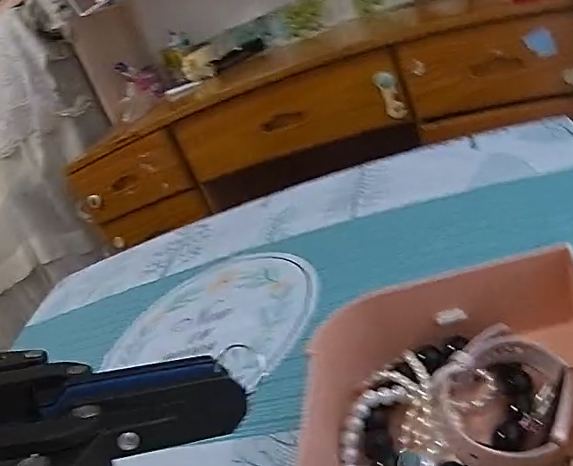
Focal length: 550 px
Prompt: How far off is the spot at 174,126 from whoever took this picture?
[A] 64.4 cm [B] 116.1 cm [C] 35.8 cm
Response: B

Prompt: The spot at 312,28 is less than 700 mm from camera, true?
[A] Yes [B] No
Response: B

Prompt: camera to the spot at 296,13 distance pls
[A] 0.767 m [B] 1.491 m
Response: B

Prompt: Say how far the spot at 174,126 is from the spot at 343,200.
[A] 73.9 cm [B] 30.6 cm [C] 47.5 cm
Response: A

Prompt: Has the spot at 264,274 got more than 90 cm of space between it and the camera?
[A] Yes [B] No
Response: B

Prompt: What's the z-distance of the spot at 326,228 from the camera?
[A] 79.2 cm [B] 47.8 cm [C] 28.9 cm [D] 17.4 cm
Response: B

